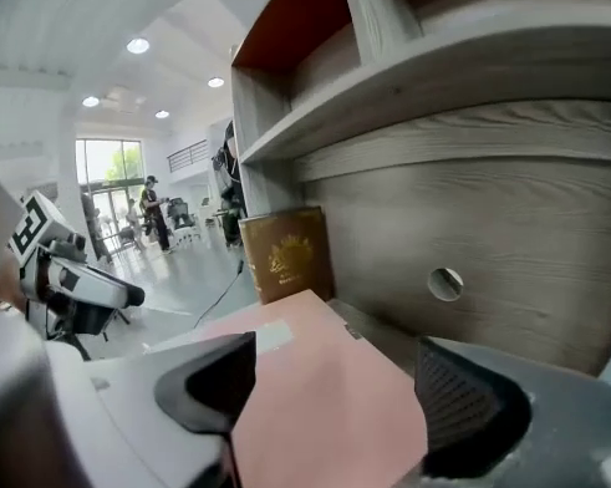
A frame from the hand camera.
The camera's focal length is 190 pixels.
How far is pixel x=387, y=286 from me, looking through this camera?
288 millimetres.

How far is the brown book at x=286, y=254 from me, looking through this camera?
372 millimetres.

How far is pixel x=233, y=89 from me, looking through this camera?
312 millimetres.

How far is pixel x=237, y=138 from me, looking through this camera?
339 millimetres.

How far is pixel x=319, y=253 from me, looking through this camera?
405 millimetres.

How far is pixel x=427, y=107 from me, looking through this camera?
135 millimetres.

